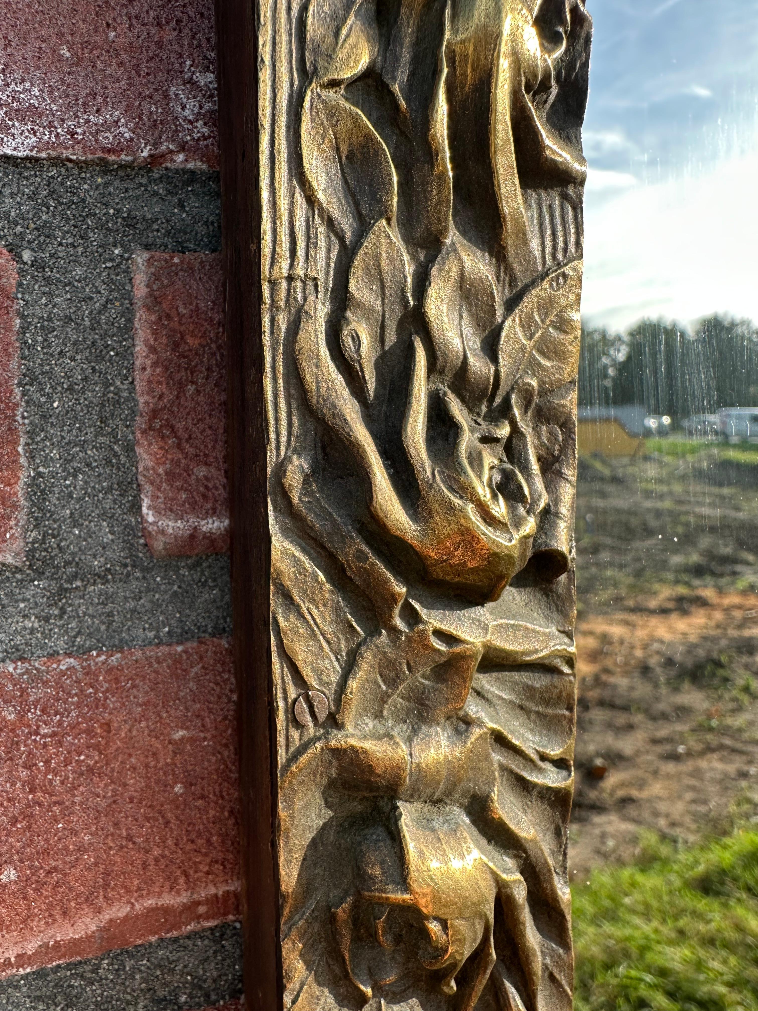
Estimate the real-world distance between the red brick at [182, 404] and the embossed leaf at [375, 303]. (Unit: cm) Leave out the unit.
4.9
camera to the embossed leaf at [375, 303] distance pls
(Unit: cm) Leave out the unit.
24.0
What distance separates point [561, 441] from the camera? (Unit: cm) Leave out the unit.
26.0
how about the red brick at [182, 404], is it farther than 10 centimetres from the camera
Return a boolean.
True
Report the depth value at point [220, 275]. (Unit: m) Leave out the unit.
0.266
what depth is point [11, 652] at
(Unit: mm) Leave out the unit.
256
